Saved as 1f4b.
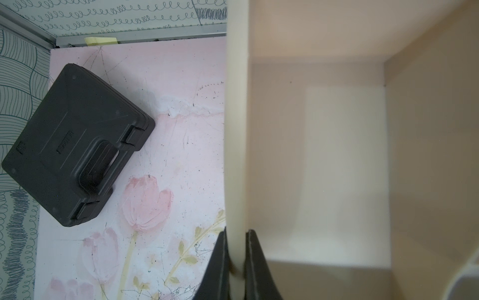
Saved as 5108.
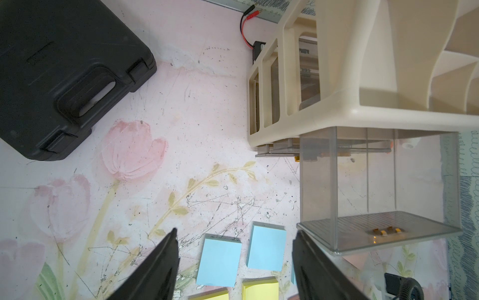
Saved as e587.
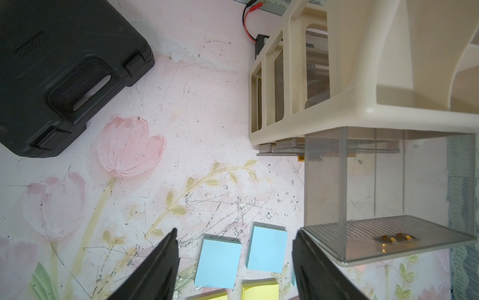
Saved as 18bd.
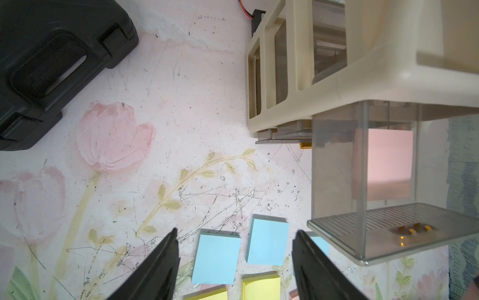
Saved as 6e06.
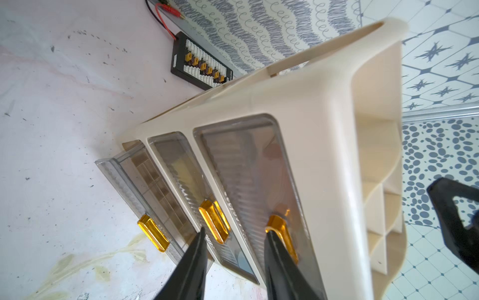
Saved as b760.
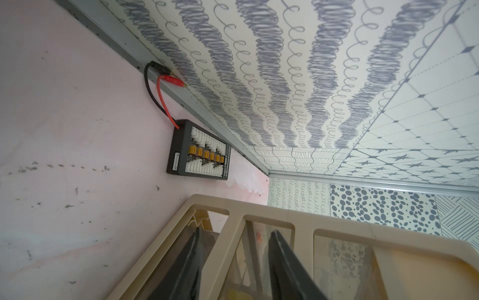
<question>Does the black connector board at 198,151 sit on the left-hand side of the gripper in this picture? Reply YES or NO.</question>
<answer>YES</answer>
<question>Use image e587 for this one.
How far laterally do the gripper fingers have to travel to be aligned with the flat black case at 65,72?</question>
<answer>It's 24.3 centimeters to the left.</answer>
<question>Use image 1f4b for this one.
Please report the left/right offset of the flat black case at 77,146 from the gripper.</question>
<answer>It comes to 28.5 centimeters to the left.</answer>
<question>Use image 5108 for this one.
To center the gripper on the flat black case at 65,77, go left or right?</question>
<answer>Left, judging by the image.</answer>
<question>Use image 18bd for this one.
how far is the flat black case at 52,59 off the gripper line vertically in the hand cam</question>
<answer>8.3 centimeters up.</answer>
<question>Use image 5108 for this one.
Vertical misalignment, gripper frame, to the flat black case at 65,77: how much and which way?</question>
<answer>6.0 centimeters up in the wrist view.</answer>
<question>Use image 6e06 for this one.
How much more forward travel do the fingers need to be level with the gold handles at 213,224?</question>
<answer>It's 5.0 centimeters.</answer>
